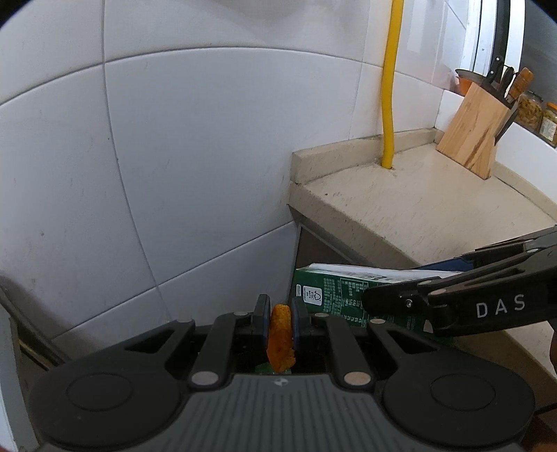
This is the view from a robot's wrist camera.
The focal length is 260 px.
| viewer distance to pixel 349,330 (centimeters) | 8.5 |
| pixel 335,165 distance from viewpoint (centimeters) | 36.1 |
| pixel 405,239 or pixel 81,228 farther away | pixel 405,239 |
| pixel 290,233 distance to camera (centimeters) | 40.5 |
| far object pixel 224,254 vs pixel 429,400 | pixel 224,254 |
